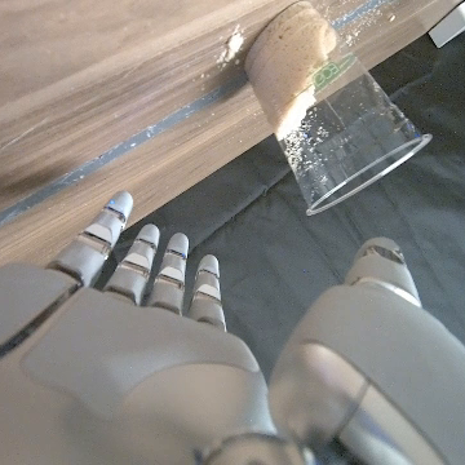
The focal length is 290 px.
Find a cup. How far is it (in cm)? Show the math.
Pixel: (348, 137)
Opposite edges: (252, 46), (375, 182)
Apparent size = √((375 − 252)² + (182 − 46)²) = 183 px
Actual size ≈ 12.8 cm
Depth = focal length × actual size ÷ apparent size = 290 × 12.8 ÷ 183 = 20.3 cm
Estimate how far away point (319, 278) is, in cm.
54.3
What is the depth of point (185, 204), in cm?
51.9
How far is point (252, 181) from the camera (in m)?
0.55
